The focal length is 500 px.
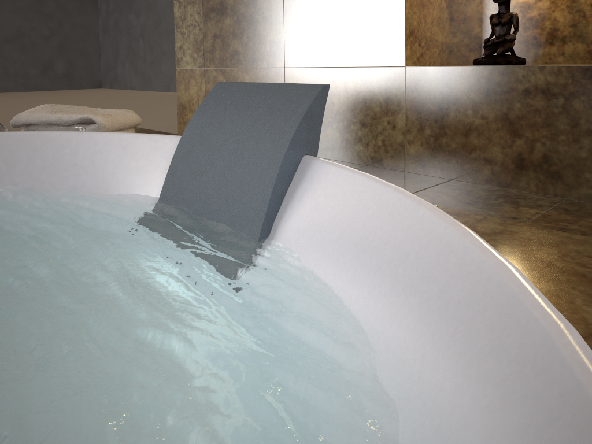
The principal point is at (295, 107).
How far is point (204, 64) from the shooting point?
250 centimetres

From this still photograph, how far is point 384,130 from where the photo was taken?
1745mm

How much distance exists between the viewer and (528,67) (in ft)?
4.54

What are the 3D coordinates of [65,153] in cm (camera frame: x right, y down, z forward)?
(-56, 11, 121)

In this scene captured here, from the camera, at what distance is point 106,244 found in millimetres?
779

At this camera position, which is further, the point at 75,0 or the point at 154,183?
the point at 75,0

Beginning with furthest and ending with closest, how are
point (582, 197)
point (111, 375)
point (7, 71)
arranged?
point (7, 71) → point (582, 197) → point (111, 375)

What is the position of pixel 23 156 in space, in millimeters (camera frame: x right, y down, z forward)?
(-661, 120, 1214)

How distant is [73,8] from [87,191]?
8.26 m

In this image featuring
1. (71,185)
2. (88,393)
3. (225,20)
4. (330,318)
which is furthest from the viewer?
(225,20)

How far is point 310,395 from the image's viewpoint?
0.42m

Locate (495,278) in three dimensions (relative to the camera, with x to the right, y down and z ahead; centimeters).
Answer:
(15, 13, 38)

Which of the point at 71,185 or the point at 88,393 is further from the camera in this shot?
the point at 71,185

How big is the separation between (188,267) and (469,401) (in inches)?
18.0

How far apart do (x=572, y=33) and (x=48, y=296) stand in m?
1.57

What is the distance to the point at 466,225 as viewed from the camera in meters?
0.75

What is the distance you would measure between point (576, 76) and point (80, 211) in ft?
4.04

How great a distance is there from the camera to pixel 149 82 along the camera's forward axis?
7653 millimetres

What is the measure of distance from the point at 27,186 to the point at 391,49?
116 centimetres

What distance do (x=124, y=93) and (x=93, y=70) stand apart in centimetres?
201

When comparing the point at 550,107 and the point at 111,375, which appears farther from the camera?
the point at 550,107

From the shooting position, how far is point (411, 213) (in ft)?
1.85

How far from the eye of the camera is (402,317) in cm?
47
